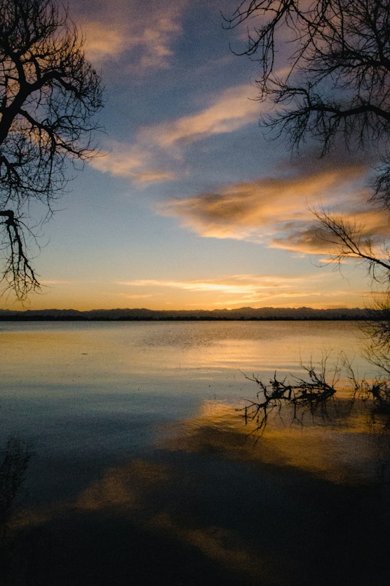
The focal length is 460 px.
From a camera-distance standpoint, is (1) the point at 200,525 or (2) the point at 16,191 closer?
(1) the point at 200,525

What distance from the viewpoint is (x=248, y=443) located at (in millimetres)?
7076

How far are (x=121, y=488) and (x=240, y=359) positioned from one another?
16847 mm

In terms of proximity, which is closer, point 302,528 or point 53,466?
point 302,528

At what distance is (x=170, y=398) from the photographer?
11.0 meters

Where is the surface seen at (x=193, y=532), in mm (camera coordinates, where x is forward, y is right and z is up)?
(4129, 4, -2079)

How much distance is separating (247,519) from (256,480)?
41.6 inches

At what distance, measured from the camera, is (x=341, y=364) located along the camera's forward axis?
1796cm

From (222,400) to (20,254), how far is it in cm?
588

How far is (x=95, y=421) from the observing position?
8497 millimetres

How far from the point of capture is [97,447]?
685 cm

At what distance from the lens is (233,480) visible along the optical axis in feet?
17.9

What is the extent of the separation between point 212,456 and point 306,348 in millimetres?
23447

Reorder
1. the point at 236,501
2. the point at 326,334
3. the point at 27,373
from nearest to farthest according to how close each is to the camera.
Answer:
the point at 236,501 → the point at 27,373 → the point at 326,334

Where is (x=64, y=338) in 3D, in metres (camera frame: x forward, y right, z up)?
(41.25, -11.40, -3.86)

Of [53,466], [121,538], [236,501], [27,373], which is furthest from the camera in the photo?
[27,373]

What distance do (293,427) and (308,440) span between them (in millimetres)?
926

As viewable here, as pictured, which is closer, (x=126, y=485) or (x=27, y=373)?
(x=126, y=485)

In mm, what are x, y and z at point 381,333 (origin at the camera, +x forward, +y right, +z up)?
(12076, 5012, -1055)

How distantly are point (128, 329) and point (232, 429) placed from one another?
71.5 meters

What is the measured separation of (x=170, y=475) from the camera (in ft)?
18.5

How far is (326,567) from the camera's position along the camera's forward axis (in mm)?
3472

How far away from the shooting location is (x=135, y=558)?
3.71 metres
